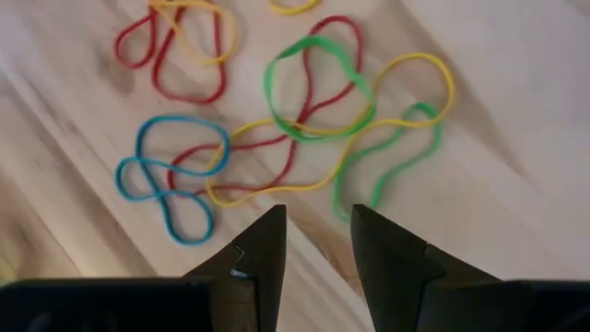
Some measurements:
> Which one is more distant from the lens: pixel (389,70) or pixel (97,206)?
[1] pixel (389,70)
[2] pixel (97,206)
2
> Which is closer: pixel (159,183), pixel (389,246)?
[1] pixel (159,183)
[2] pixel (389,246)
2
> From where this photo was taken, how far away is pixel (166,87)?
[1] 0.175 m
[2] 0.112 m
1
